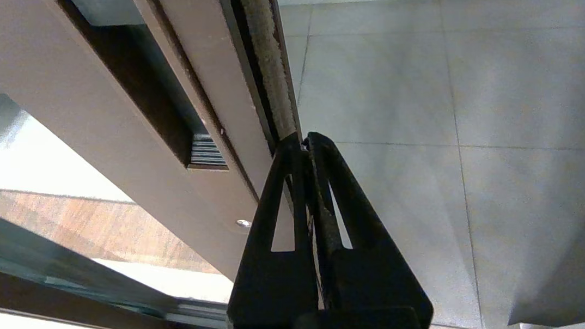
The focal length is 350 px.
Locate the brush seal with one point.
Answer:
(267, 41)

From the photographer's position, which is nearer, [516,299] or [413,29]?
[516,299]

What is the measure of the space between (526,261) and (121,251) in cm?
131.7

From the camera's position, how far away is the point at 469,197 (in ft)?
3.898

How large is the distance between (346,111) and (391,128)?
0.594ft

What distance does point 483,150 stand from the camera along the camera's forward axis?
1.253m

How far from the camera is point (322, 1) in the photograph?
1667 mm

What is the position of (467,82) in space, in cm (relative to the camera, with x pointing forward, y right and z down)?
(138.8, 67.9, -31.9)

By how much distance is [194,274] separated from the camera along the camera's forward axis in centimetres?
113.8

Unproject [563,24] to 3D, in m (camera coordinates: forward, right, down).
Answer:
(1.444, 1.088, -0.565)

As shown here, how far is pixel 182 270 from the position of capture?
1.165 m

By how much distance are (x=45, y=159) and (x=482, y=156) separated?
170.8cm

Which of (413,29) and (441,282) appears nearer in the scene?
(441,282)

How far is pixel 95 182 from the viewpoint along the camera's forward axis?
4.386 feet

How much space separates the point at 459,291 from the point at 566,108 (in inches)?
30.67

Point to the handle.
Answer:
[141, 85]

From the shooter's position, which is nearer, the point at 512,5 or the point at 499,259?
the point at 499,259

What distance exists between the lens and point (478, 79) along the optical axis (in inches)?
54.54

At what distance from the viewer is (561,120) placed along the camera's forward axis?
4.130 feet
